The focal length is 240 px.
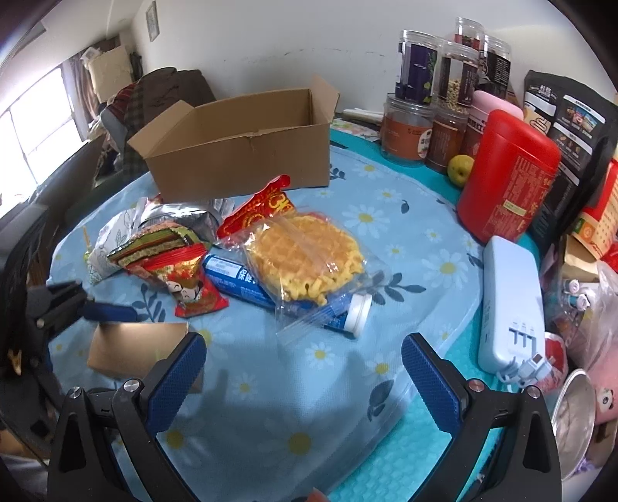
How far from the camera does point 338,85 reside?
0.522 meters

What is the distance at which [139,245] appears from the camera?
155mm

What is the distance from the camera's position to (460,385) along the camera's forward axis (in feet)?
0.202

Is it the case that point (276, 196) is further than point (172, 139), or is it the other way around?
point (172, 139)

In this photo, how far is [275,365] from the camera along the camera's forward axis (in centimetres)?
16.1

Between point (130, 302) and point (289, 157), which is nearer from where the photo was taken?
point (130, 302)

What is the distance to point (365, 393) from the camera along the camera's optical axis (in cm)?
13.6

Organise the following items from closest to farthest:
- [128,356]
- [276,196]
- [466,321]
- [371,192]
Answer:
[128,356], [466,321], [276,196], [371,192]

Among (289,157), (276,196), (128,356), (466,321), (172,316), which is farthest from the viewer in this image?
(289,157)

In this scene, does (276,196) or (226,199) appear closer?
(276,196)

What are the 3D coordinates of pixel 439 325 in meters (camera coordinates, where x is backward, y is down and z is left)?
(-0.158, 0.048, -0.104)

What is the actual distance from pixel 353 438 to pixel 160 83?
1069 mm

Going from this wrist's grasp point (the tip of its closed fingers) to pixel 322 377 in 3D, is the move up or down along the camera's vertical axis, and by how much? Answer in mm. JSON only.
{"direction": "down", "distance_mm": 44}

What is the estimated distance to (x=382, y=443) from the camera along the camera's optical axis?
118mm

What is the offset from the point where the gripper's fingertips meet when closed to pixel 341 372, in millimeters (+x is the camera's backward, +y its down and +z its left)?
(-26, 41, -25)

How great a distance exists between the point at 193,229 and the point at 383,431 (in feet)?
0.803

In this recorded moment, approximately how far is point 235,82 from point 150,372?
1.131 meters

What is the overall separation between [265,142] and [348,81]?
0.468 m

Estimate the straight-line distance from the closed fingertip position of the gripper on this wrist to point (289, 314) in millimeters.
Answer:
35

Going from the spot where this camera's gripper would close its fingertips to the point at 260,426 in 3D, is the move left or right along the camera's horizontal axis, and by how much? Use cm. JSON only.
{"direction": "left", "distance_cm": 3.1}

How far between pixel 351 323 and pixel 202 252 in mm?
115

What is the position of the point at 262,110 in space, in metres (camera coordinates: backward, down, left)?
(-0.396, -0.305, 0.083)

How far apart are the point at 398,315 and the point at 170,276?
0.177 metres

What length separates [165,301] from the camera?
199 mm

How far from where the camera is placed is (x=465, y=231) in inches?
9.41

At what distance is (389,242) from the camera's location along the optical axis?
0.758 feet

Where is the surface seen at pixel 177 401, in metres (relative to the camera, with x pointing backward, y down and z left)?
(-0.073, 0.055, 0.051)
